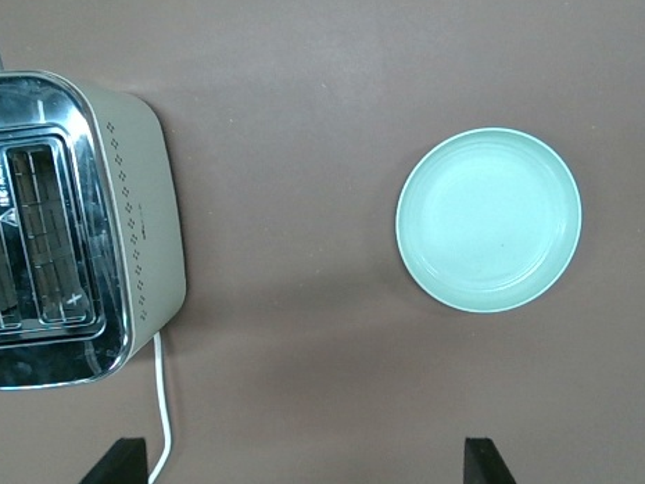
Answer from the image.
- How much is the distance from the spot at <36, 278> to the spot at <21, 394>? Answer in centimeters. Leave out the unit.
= 28.3
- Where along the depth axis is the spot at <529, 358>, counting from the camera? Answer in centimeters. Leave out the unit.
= 61.5
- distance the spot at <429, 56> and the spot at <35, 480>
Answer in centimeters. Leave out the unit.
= 67.4
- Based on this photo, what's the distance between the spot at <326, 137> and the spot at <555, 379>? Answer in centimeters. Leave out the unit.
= 38.5
